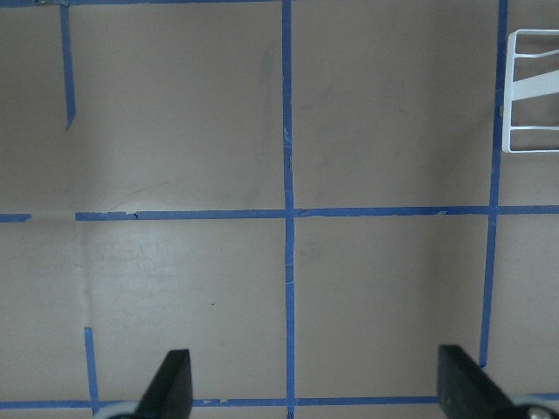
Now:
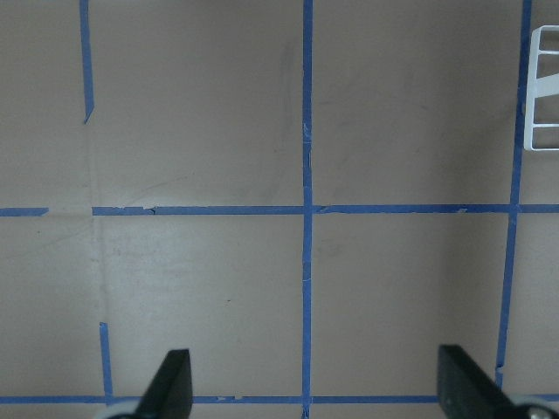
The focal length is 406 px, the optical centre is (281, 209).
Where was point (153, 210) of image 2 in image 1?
[136, 215]
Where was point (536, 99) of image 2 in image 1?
[513, 102]
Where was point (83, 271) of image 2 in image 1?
[67, 277]
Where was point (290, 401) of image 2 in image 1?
[275, 404]
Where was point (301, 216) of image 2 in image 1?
[283, 219]
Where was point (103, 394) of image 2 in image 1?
[89, 398]
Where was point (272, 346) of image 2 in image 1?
[256, 349]
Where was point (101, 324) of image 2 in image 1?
[86, 329]
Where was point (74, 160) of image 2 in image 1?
[57, 166]
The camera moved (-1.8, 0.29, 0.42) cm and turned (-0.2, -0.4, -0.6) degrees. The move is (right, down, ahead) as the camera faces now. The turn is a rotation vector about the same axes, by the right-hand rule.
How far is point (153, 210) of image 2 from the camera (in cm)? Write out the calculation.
In image 1: (136, 215)
Lens distortion: small
Without the rotation = (136, 215) rotated by (0.2, 0.4, 0.6) degrees = (139, 212)
Disparity in x = 139 - 153 = -14 px
Pixels from centre = 139 - 281 = -142 px
Depth = (focal length × move right - pixels from centre × move ahead) / disparity = (406 × (-1.8) - (-142) × 0.42) / (-14) = (-730.8 - (-59.64)) / (-14) = -671.16 / (-14) = 47.9 cm
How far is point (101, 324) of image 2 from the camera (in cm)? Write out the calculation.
In image 1: (86, 329)
Lens distortion: small
Without the rotation = (86, 329) rotated by (0.2, 0.4, 0.6) degrees = (88, 325)
Disparity in x = 88 - 101 = -13 px
Pixels from centre = 88 - 281 = -193 px
Depth = (focal length × move right - pixels from centre × move ahead) / disparity = (406 × (-1.8) - (-193) × 0.42) / (-13) = (-730.8 - (-81.06)) / (-13) = -649.74 / (-13) = 50.0 cm
